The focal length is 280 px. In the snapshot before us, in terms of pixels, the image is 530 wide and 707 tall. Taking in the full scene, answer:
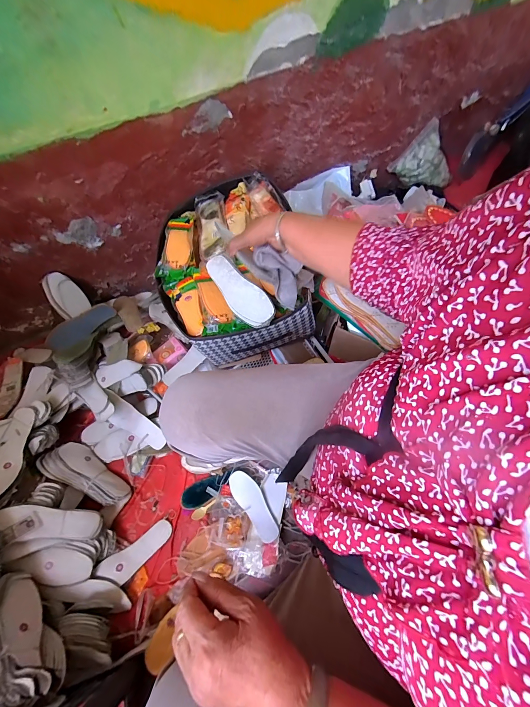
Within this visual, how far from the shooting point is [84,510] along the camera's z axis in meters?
0.678

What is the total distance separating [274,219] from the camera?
46.0 cm

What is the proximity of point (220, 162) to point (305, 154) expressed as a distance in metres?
0.311

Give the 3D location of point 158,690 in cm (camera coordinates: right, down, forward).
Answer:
(-10.5, 33.3, 28.1)

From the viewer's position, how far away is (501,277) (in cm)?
16.6

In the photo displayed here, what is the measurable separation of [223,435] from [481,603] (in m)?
0.282

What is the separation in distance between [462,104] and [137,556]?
1.827 m

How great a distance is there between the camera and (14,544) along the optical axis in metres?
0.612

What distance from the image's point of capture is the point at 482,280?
17.4 centimetres

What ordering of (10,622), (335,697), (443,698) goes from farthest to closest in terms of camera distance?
(10,622) > (335,697) > (443,698)

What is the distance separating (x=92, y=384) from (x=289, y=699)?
2.563 feet

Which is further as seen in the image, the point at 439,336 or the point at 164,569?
the point at 164,569

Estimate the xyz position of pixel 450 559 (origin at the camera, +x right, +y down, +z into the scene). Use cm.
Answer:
(10.6, 11.7, 16.2)

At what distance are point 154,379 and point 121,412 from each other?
0.407 feet

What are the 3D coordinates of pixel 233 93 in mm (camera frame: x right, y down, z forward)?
(-83, -686, 750)

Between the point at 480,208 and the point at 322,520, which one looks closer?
the point at 480,208

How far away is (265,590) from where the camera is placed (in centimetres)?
63.7

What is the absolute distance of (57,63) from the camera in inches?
22.64

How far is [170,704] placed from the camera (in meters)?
0.267

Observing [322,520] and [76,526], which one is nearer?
[322,520]

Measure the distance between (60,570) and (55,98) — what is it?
103.6cm

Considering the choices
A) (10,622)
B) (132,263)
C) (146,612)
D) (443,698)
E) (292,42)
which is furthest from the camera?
(132,263)

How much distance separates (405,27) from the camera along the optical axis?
820mm
